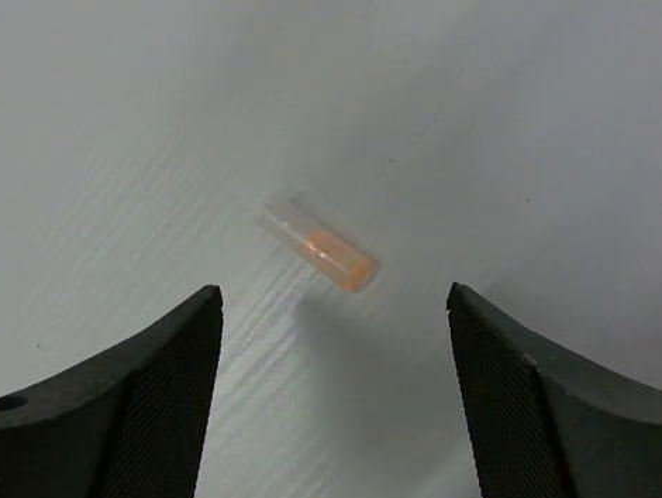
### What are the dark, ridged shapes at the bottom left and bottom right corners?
Gripper fingers

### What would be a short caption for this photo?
Small translucent orange cylinder between gripper fingers

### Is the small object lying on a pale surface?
Yes, it is lying on a pale grey-white surface.

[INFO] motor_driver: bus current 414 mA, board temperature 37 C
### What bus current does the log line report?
The log line reports a bus current of 414 mA.

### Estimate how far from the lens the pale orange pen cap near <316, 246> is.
18.4 cm

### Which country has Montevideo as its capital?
Uruguay

